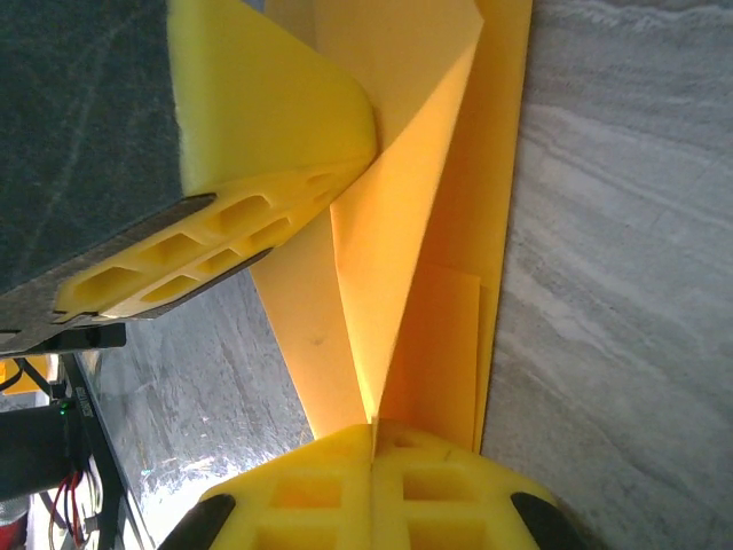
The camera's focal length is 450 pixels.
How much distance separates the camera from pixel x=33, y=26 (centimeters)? That's 6.1 cm.
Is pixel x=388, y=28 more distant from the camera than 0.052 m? yes
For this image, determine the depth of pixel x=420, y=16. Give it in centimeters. Depth: 8.7 cm.
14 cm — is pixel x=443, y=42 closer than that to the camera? yes
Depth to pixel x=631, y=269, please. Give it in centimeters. Around 6.4 cm.
